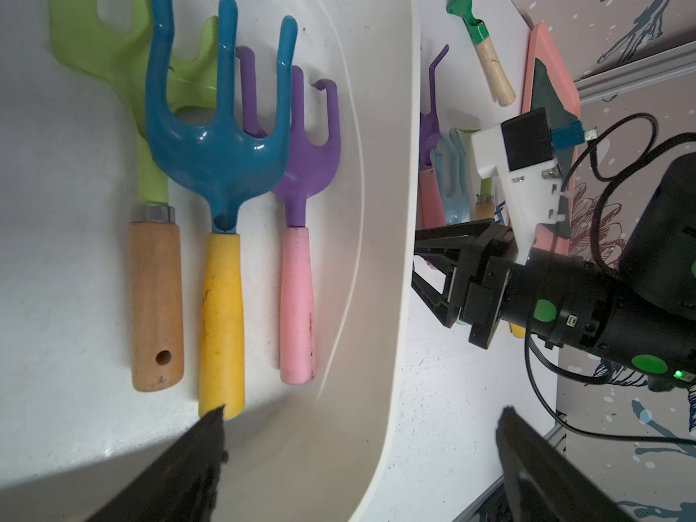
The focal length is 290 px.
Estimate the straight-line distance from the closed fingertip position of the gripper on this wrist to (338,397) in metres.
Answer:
0.117

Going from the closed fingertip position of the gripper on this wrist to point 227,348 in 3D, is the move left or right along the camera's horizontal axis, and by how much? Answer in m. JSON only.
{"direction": "left", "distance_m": 0.071}

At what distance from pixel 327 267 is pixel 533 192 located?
14.5 centimetres

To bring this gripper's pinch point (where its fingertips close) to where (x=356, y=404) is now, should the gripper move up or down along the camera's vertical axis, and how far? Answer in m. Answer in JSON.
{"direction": "down", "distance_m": 0.039}

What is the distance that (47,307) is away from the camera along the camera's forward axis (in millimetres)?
142

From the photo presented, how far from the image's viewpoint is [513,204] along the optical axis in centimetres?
17.9

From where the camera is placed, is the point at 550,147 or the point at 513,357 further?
the point at 513,357

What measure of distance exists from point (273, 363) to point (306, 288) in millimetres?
59

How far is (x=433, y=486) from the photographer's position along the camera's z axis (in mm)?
350

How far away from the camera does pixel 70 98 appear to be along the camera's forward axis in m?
0.144

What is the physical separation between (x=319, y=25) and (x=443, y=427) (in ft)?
1.342

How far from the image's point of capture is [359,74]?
0.690ft

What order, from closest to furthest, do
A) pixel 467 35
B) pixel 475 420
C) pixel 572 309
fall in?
pixel 572 309
pixel 467 35
pixel 475 420

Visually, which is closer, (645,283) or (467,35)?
(645,283)

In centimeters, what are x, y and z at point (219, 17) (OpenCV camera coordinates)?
(-6.5, -11.7, 15.0)

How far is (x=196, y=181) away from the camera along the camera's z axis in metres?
0.158

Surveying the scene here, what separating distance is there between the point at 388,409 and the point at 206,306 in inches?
4.69

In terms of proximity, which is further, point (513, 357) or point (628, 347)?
point (513, 357)

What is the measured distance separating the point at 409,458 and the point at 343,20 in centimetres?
38.6

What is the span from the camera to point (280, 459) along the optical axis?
0.205 metres

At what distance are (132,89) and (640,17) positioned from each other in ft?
2.712

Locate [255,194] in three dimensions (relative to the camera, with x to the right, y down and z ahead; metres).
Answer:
(-0.053, -0.036, 0.171)

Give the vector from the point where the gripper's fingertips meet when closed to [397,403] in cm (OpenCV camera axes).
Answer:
(2.6, 3.3, 8.3)

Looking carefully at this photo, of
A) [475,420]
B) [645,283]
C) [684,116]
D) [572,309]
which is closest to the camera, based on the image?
[645,283]

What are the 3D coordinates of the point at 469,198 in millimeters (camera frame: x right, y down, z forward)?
(152, -73, 359)

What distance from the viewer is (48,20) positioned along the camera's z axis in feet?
0.452

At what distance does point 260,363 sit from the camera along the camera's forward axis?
0.209 meters
